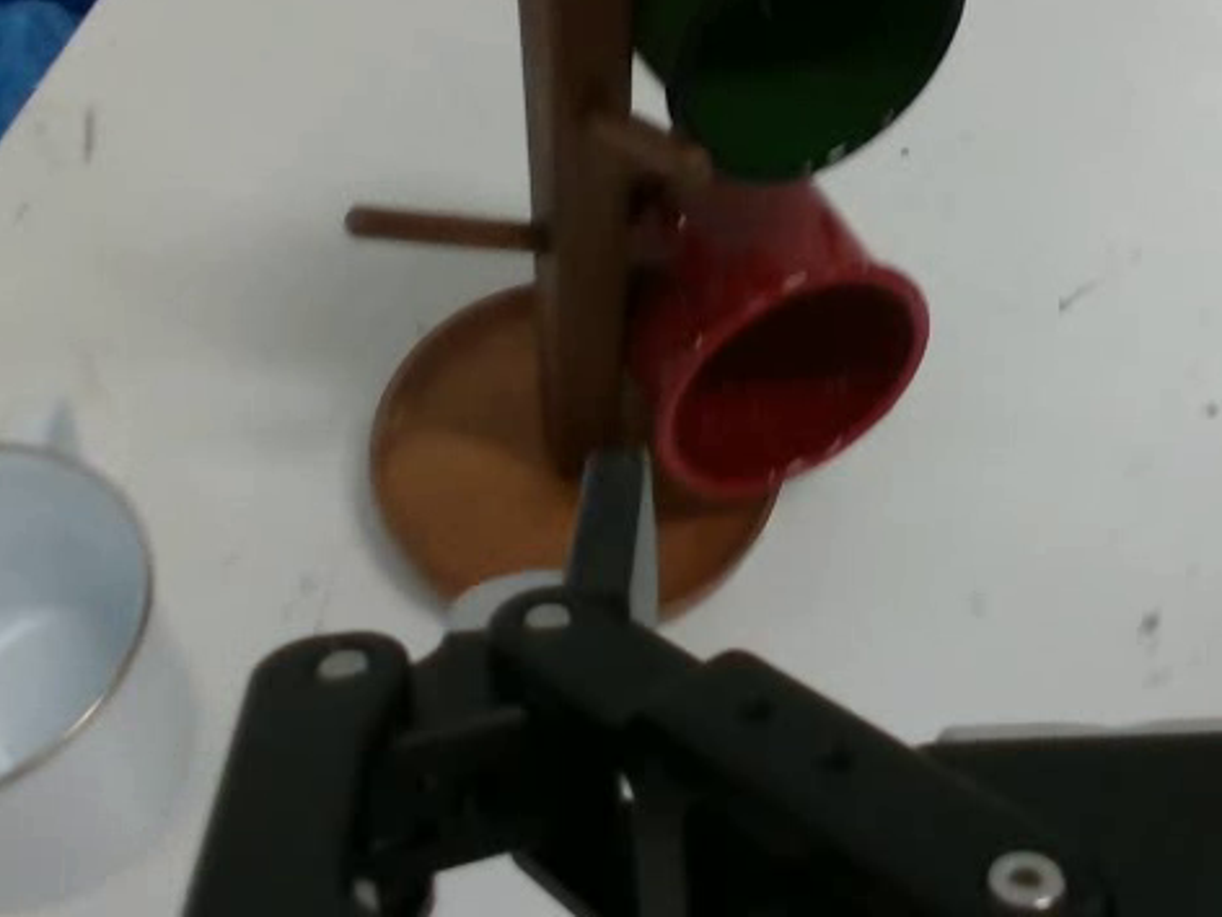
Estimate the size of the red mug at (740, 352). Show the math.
Physical span ≈ 8.8 cm
Edge pixels: (653, 440), (854, 239)
Span in the image = sqrt((854 - 653)^2 + (440 - 239)^2) = 284 px
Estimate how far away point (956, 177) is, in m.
0.679
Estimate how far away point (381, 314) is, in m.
0.610
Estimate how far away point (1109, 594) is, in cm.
55.8
